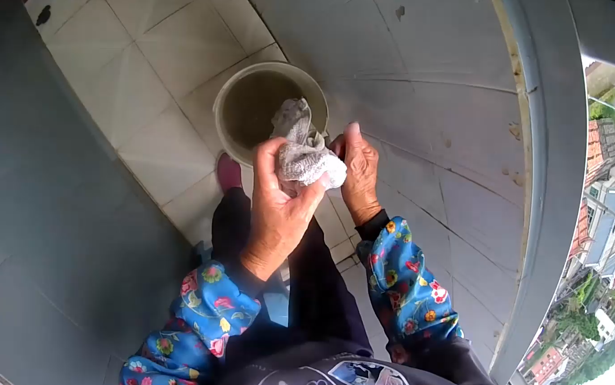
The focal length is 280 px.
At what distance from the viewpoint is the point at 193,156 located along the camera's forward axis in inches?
37.32

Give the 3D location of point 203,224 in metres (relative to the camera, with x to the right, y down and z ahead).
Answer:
(-0.409, 0.119, 1.033)

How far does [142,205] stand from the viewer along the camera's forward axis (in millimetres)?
835

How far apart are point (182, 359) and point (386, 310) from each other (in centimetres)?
27.7

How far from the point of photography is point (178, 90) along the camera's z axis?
0.83 meters

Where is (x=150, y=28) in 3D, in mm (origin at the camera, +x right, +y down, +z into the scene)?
(-498, -580, 706)

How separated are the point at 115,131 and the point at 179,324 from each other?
0.85 meters

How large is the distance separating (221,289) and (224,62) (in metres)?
0.81

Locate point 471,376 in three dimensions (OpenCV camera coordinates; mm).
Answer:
(179, 178, 203)

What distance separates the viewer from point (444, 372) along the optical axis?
0.23 m

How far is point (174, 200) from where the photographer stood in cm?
97.9

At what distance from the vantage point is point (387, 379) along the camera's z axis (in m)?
0.21

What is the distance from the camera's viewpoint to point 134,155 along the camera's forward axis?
86.2 centimetres

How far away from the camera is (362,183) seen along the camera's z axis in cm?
37.6

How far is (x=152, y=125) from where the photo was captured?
849mm

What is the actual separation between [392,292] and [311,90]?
0.53 meters
